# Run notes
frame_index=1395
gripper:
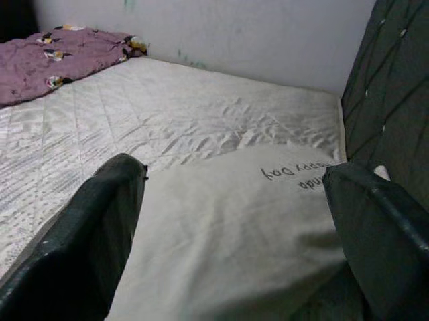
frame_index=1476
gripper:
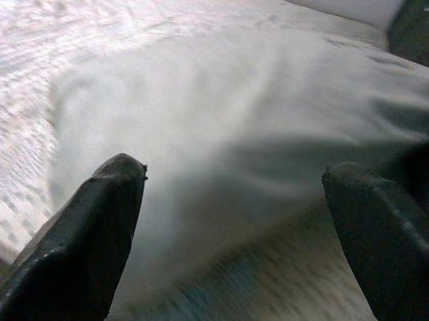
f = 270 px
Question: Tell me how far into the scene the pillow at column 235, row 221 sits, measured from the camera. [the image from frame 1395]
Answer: Somewhere near 35.7 centimetres.

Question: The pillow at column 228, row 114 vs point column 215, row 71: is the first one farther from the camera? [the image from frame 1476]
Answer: No

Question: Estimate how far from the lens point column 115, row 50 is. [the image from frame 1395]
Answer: About 143.2 centimetres from the camera.

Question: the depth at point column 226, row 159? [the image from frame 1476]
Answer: That's 20.0 centimetres.

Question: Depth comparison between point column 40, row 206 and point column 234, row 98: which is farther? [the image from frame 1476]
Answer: That would be point column 40, row 206.

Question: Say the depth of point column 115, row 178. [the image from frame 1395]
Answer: 7.5 centimetres.

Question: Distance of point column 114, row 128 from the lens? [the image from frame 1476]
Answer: Roughly 21.9 centimetres from the viewpoint.

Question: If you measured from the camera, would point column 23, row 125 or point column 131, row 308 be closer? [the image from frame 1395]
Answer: I'd say point column 131, row 308.

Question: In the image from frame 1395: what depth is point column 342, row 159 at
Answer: Looks like 80.8 centimetres.

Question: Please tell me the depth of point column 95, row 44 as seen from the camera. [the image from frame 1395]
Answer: Estimated at 144.6 centimetres.

